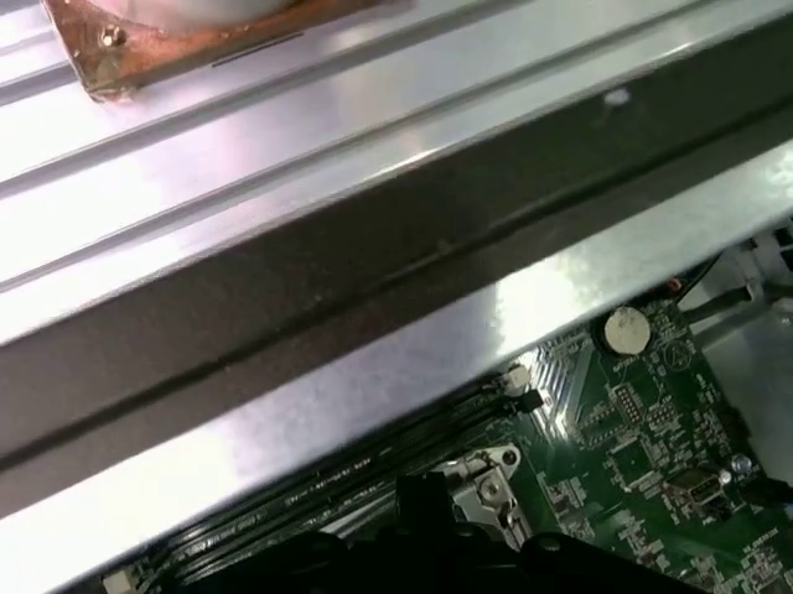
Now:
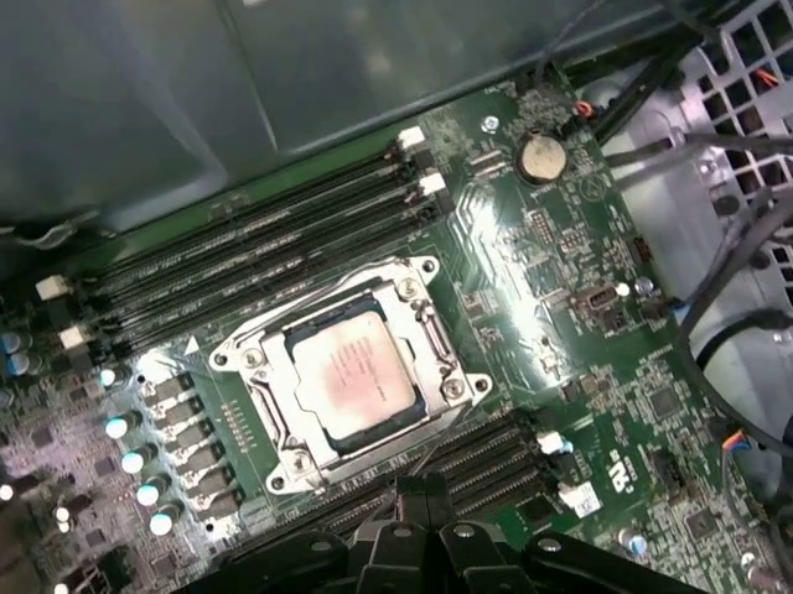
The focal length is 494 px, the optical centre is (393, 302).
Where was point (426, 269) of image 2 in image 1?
[507, 460]
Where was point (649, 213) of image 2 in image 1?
[732, 370]
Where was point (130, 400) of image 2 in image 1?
out of view
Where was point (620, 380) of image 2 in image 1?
[725, 574]
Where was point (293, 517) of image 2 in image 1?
out of view
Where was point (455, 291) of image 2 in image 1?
[539, 483]
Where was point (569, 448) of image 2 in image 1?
out of view
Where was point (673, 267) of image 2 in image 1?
[762, 430]
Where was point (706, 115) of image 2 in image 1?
[785, 267]
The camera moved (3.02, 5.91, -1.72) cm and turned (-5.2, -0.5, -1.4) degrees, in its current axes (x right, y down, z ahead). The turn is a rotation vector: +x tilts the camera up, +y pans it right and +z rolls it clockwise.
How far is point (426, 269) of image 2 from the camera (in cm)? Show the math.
In image 1: (507, 460)
Lens distortion: small
Corrected for the turn = (507, 460) rotated by (5.2, 0.5, 1.4) degrees = (505, 415)
Disparity in y = 415 - 269 = 146 px
Pixels from centre = 415 - 302 = 113 px
Depth = (focal length * move down - pixels from centre * move ahead) / disparity = (494 * 5.91 - 113 * (-1.72)) / 146 = (2919.54 - (-194.36)) / 146 = 3113.9 / 146 = 21.3 cm
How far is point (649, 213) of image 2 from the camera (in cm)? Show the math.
In image 1: (732, 370)
Lens distortion: small
Corrected for the turn = (732, 370) rotated by (5.2, 0.5, 1.4) degrees = (734, 333)
Disparity in y = 333 - 213 = 120 px
Pixels from centre = 333 - 302 = 31 px
Depth = (focal length * move down - pixels from centre * move ahead) / disparity = (494 * 5.91 - 31 * (-1.72)) / 120 = (2919.54 - (-53.32)) / 120 = 2972.86 / 120 = 24.8 cm
